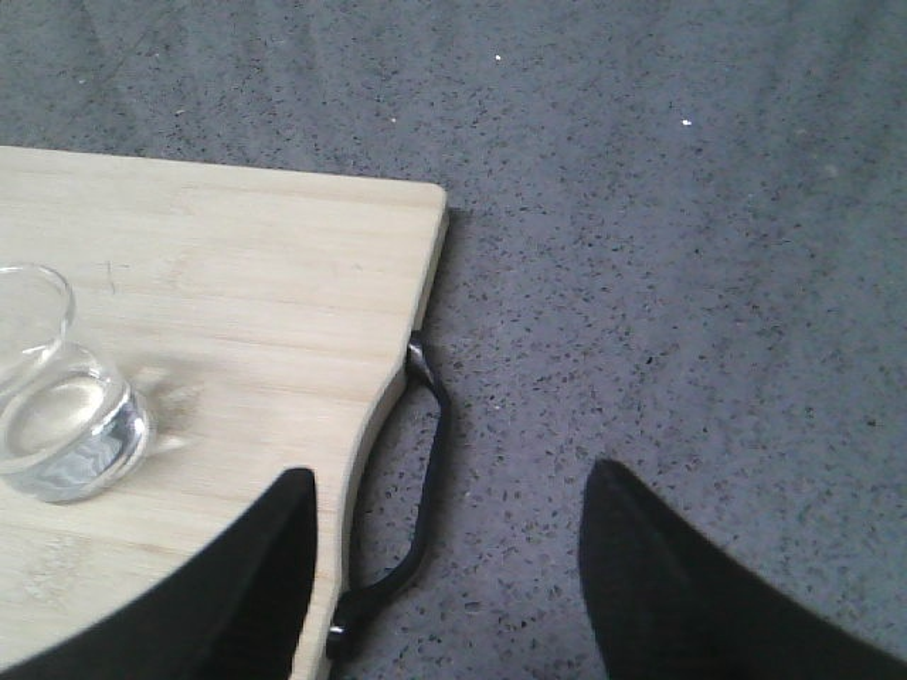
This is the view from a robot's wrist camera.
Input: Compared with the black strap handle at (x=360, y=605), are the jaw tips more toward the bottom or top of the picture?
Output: Top
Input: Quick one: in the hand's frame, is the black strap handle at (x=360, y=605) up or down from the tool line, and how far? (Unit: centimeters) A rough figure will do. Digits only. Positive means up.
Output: -7
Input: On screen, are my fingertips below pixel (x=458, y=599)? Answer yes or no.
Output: No
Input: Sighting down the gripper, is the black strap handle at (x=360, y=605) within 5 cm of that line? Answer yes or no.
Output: No
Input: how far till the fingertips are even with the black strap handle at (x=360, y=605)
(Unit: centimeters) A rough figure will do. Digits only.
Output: 6
